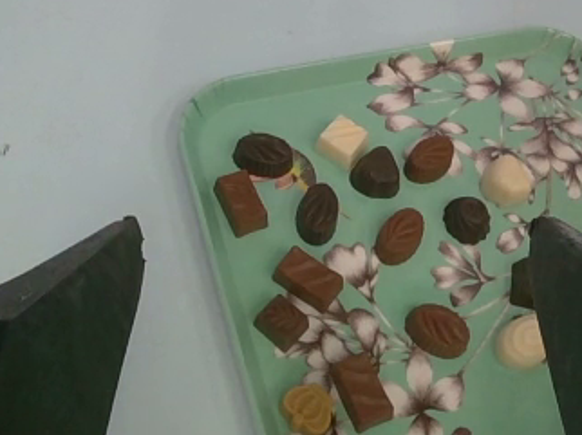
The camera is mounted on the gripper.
In a y-up frame laid over the photo, is the y component of the offset vector from the brown rectangular chocolate located at x=302, y=273 toward the dark chocolate located at x=375, y=177 positive or negative? Return JSON.
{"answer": "positive"}
Turned upside down by a half turn, would the image show the tray located at x=474, y=426 in its left half? Return JSON.
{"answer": "yes"}
If this picture were rotated 90 degrees clockwise, which of the brown rectangular chocolate located at x=302, y=273 or the dark chocolate located at x=375, y=177 would be further left? Return JSON.
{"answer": "the brown rectangular chocolate"}
